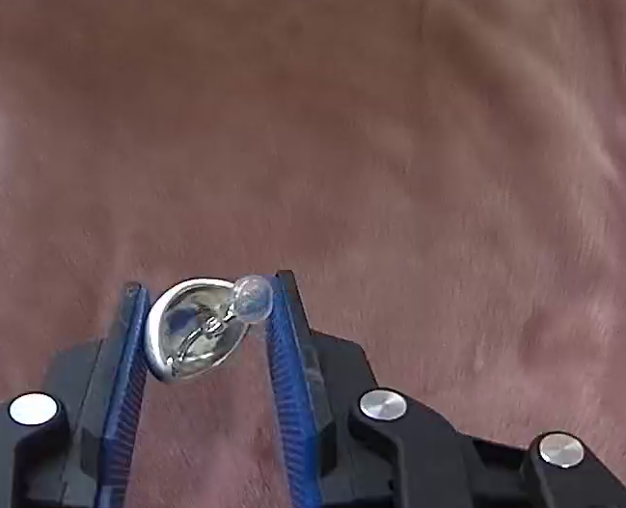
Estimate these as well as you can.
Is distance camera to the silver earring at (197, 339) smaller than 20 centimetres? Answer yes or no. Yes.
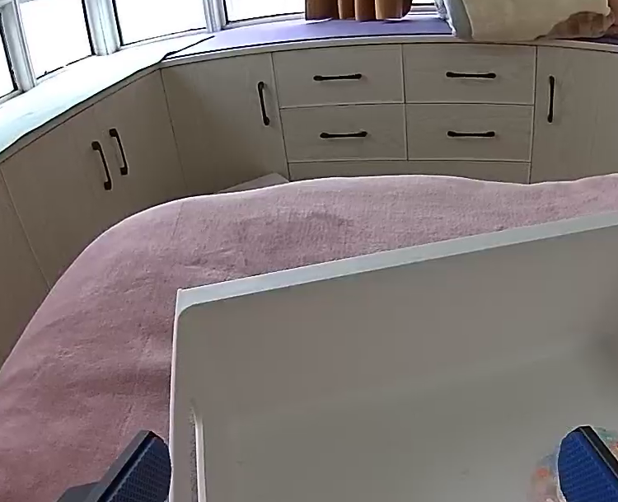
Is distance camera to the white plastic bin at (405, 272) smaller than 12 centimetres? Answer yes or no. No.
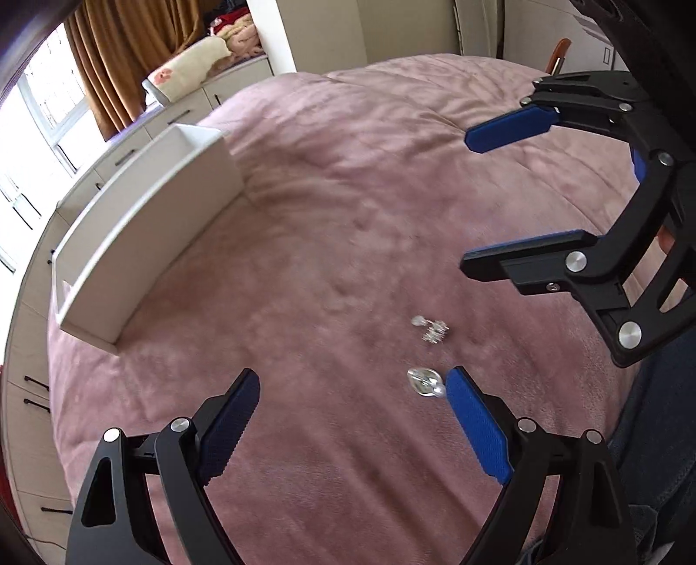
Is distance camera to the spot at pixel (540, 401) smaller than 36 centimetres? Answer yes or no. Yes.
